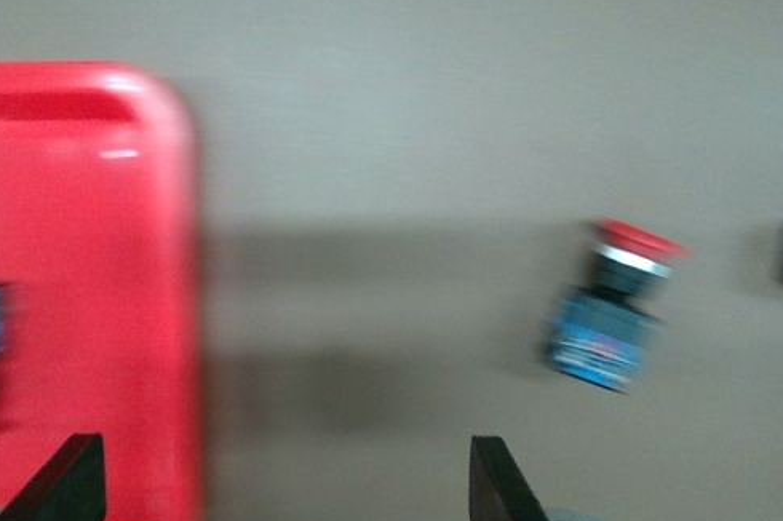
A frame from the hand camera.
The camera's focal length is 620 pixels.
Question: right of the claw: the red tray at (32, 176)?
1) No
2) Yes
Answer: 1

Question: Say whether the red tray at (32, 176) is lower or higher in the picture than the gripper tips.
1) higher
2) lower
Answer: 1

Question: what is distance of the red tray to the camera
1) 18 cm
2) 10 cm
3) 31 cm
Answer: 3

